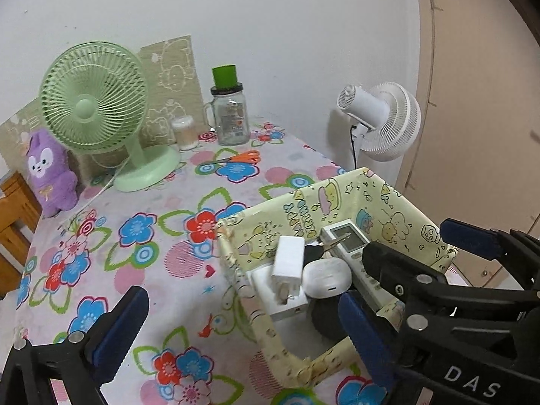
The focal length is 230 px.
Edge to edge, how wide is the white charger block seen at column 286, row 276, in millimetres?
The white charger block seen at column 286, row 276 has a width of 26 mm.

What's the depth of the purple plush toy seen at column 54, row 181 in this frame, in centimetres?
The purple plush toy seen at column 54, row 181 is at a depth of 40.3 cm.

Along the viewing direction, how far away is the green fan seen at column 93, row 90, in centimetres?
Along the camera's viewing axis, the green fan seen at column 93, row 90 is 26.1 cm out.

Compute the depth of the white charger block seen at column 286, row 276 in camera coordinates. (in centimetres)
The distance between the lens and the white charger block seen at column 286, row 276 is 19.3 cm.

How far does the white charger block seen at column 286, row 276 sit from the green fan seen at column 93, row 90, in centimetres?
The vector from the green fan seen at column 93, row 90 to the white charger block seen at column 286, row 276 has a length of 37.3 cm.

